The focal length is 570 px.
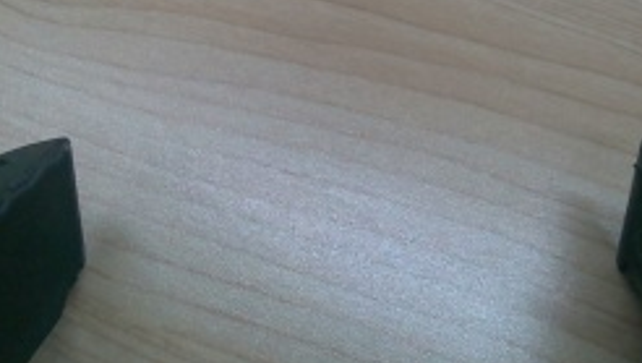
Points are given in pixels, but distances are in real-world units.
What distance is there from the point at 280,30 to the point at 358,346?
0.210 feet

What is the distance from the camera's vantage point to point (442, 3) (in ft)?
0.396

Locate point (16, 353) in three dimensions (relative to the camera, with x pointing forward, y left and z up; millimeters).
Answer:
(71, 38, -21)

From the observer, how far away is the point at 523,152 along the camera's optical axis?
0.109 metres

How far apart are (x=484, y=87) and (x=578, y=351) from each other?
0.050m

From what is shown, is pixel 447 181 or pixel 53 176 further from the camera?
pixel 447 181

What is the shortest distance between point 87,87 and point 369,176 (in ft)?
0.192

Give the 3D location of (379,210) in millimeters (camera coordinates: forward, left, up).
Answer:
(104, -11, -5)

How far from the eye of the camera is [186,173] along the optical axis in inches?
4.14

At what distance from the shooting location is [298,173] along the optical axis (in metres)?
0.106

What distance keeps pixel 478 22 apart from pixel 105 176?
0.082 metres

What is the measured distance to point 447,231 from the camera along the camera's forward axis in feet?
0.340

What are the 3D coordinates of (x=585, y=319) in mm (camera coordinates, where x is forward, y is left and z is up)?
(99, -44, -23)

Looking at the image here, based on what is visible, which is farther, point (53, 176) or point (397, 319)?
point (397, 319)

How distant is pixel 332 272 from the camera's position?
10.0 centimetres

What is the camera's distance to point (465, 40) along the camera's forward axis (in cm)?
11.8

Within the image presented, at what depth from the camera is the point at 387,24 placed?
0.388 ft

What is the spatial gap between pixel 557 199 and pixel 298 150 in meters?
0.048

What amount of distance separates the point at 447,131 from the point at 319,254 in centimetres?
3.5

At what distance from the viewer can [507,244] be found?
0.103 metres
